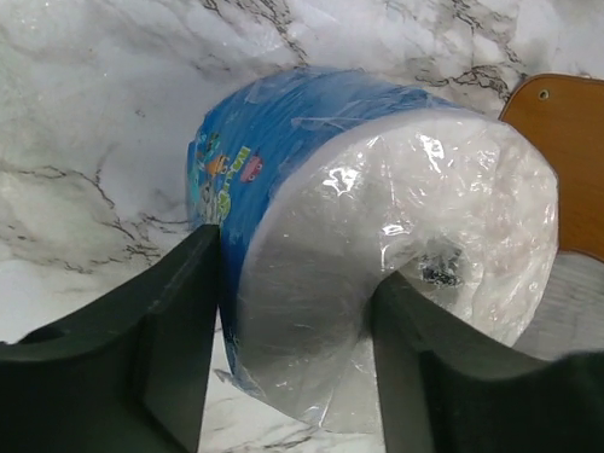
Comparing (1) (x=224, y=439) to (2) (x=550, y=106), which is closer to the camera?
(1) (x=224, y=439)

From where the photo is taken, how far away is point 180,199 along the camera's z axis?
210 mm

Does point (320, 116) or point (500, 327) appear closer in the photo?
point (320, 116)

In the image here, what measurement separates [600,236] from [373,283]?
0.133 metres

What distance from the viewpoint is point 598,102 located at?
211 mm

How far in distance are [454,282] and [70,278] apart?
158 millimetres

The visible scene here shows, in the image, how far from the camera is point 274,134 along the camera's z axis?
0.431ft

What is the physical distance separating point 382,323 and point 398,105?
0.189 feet

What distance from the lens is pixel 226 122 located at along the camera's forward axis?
17.1 centimetres

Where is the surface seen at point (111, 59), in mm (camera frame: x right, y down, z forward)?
(-72, -63, 179)

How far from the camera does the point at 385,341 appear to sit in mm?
81

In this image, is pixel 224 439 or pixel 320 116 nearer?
pixel 224 439

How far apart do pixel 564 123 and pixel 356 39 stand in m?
0.111

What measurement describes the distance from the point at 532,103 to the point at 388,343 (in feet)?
0.704

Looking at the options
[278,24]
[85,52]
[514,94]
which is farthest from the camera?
[514,94]

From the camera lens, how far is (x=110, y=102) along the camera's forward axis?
184mm

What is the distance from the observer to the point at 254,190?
12.3 centimetres

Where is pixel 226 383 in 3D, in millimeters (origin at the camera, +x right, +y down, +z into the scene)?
(-12, 25, 78)

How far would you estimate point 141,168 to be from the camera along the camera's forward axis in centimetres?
19.8

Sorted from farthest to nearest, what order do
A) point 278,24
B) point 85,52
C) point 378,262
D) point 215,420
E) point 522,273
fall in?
point 278,24, point 85,52, point 522,273, point 378,262, point 215,420

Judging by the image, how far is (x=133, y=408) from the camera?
0.158ft

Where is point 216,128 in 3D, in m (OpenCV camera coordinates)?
(-0.031, -0.036, 0.174)

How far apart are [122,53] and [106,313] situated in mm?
128
